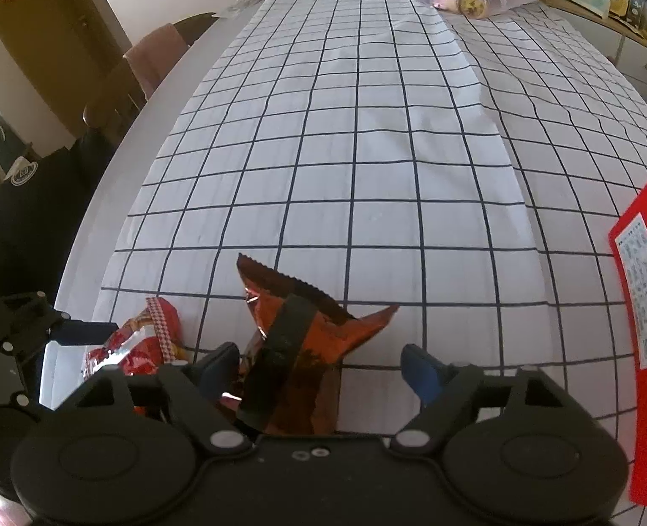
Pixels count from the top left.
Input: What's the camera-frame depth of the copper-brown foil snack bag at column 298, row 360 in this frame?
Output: 112 mm
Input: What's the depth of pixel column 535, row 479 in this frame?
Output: 36 mm
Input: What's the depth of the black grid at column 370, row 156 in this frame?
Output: 240 mm
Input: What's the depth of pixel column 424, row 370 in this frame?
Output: 105 mm
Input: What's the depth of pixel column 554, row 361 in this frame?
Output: 145 mm
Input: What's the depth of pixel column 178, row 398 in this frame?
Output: 67 mm
